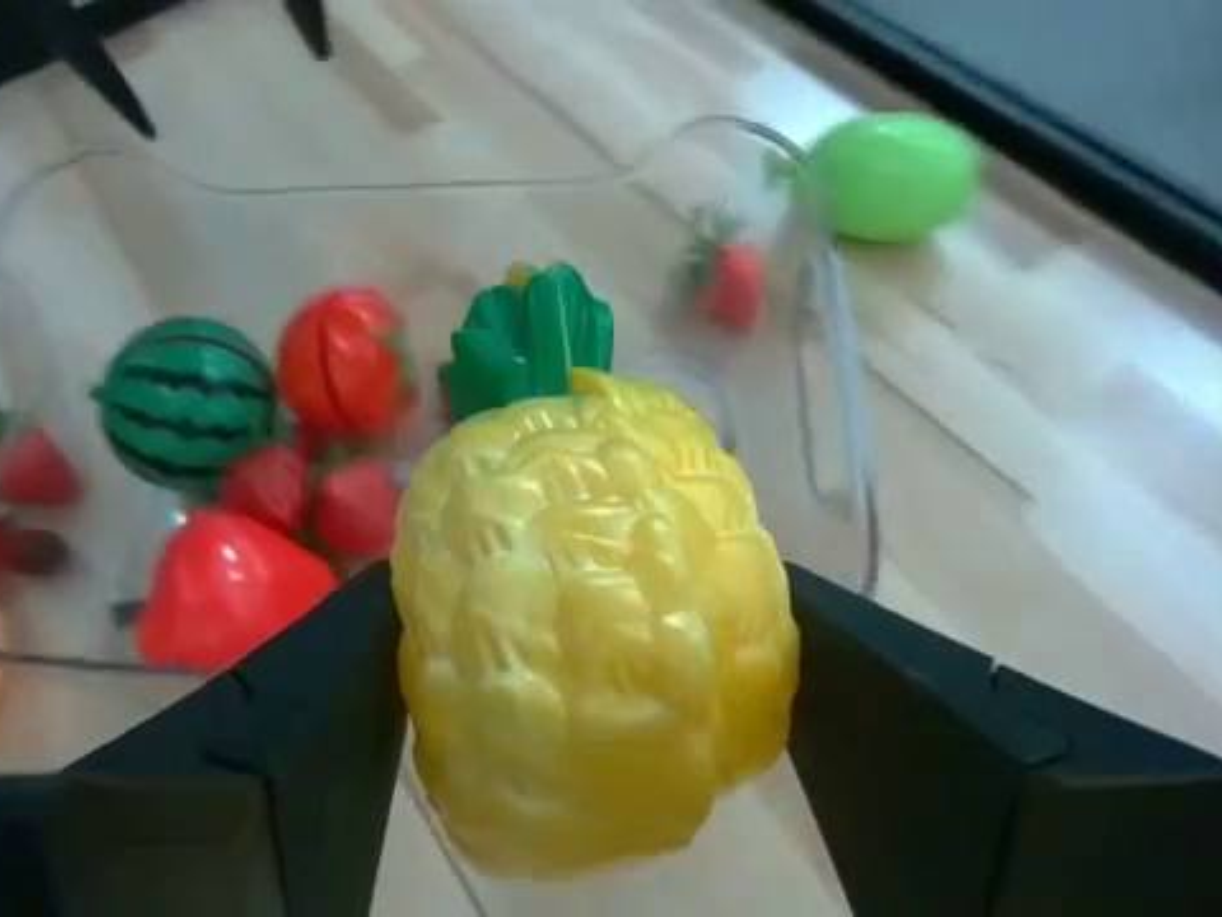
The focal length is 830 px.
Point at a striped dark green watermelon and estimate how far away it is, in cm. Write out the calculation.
Location: (184, 393)
Edge pixels: (121, 460), (250, 341)
Span in the image = sqrt((250 - 121)**2 + (460 - 341)**2) = 176 px
True span ~ 6.0 cm
Distance from the camera = focal length * true span / span in the image = 830 * 6.0 / 176 = 28.3 cm
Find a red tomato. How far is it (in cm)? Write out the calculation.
Location: (342, 360)
Edge pixels: (344, 289), (344, 439)
Span in the image = 439 - 289 = 150 px
True span ~ 5.4 cm
Distance from the camera = focal length * true span / span in the image = 830 * 5.4 / 150 = 29.9 cm
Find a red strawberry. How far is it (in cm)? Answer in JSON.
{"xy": [26, 475], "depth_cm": 31.5}
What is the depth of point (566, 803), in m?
0.080
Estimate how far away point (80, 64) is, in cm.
25.0
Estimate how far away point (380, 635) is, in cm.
8.5
